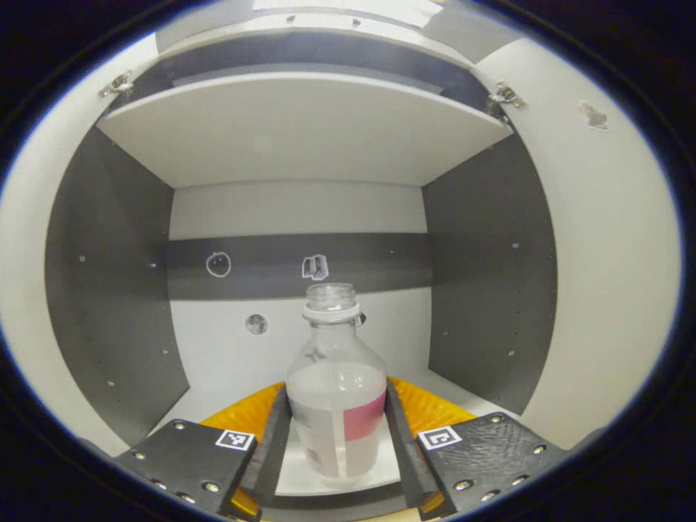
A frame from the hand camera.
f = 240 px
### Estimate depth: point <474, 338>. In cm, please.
about 33.1 cm

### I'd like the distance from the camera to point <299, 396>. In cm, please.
about 10.2 cm

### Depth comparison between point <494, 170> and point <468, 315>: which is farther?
point <468, 315>

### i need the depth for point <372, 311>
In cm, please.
about 42.7 cm

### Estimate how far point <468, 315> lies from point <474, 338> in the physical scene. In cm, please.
about 4.7 cm

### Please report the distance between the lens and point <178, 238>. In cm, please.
about 33.1 cm

